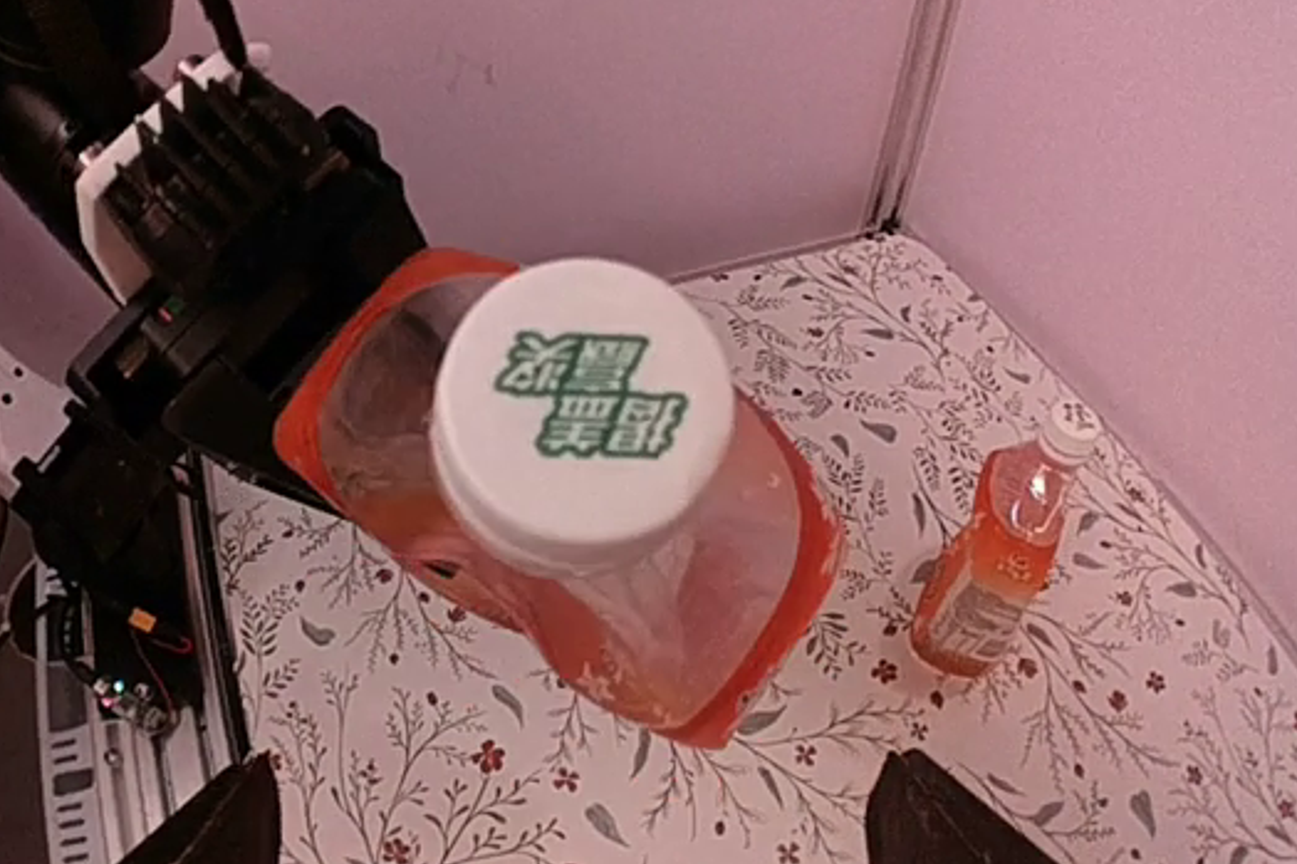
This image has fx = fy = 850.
**If the bottle @ <991, 573>'s image x-coordinate (increasing rightward) were mistakenly reported using the white cap @ <585, 404>'s, would the value be too large or too small?
[A] too large
[B] too small**
[B]

**An arrow in the image starts at the bottle @ <991, 573> and ends at the white cap @ <585, 404>. Ignoring vertical movement, which way does it point, right or left?
[A] right
[B] left**
[B]

